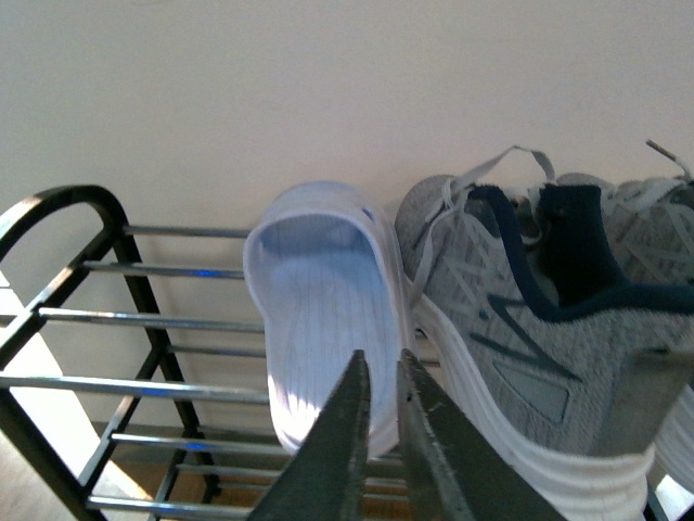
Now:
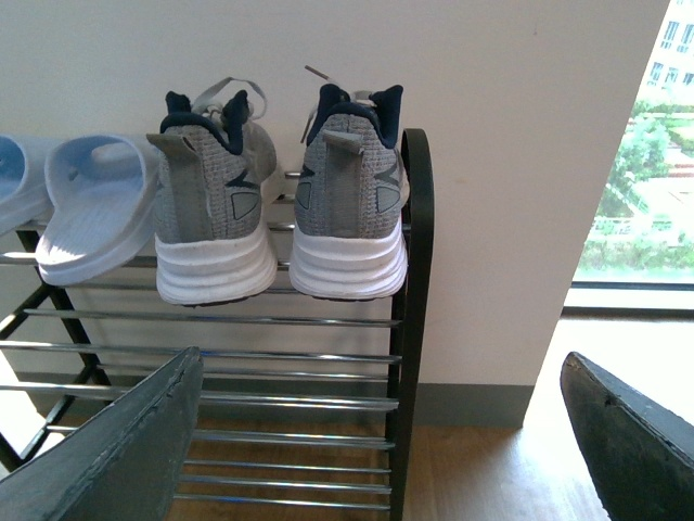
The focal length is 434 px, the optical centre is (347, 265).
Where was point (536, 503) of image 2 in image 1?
out of view
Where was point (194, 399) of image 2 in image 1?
on the gripper
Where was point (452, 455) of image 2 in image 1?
out of view
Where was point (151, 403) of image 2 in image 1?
on the gripper
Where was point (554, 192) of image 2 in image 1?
hidden
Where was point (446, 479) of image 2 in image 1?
out of view
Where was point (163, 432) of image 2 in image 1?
on the gripper
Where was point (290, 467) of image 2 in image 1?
out of view
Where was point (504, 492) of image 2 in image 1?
out of view
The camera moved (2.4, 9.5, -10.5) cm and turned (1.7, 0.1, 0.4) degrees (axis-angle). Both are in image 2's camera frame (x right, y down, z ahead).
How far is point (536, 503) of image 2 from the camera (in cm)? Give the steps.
Same point in image 1: out of view, so can't triangulate
Estimated depth: about 67.5 cm
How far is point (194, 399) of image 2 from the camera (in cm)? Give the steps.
Same point in image 1: it moves with the camera, so can't triangulate
Estimated depth: about 9.4 cm
